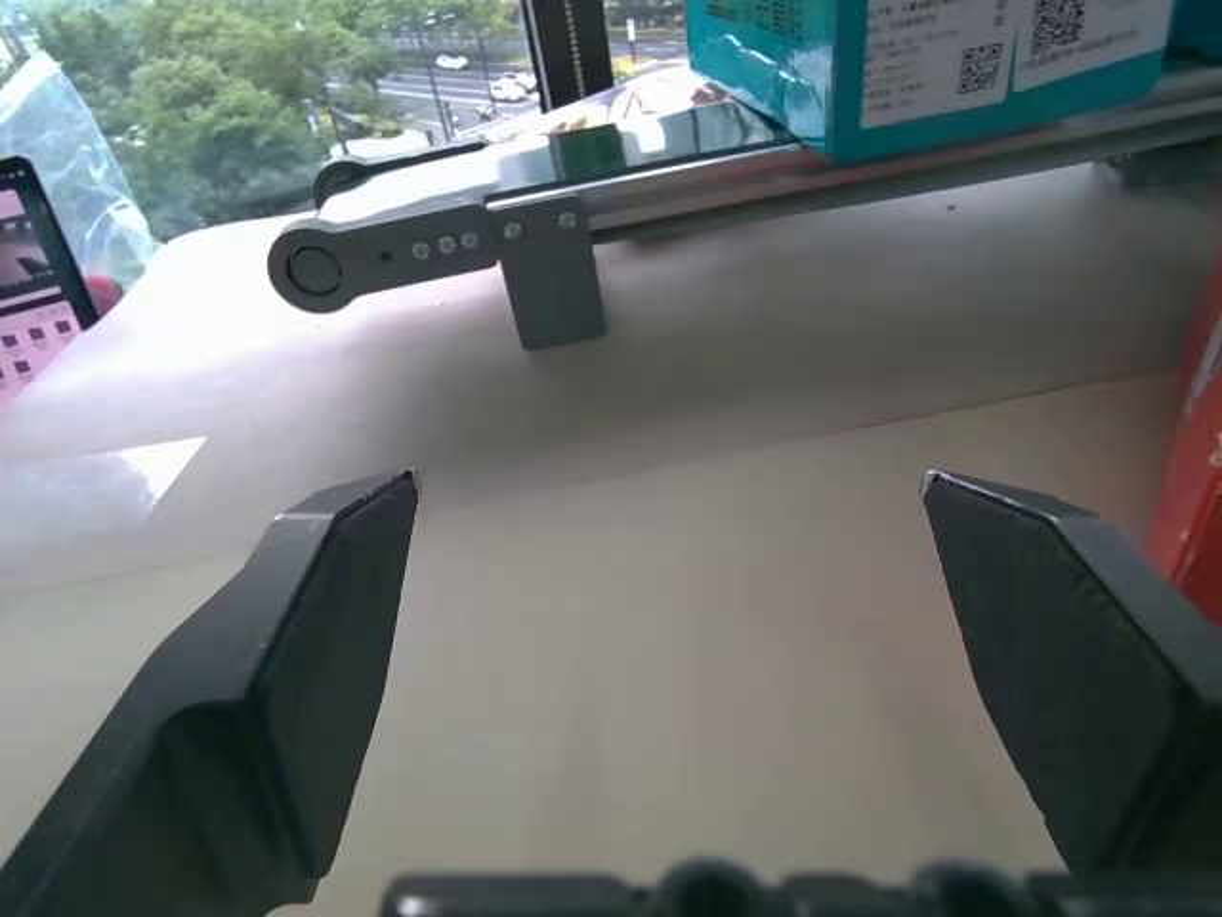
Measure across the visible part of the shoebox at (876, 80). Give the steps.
Real size ≈ 18.5 cm
Opposite edges: (713, 80), (1156, 80)
Size in the image = 1156 − 713 = 443 px
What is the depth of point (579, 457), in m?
0.27
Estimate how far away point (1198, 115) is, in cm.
29.1
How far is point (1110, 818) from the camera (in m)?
0.07
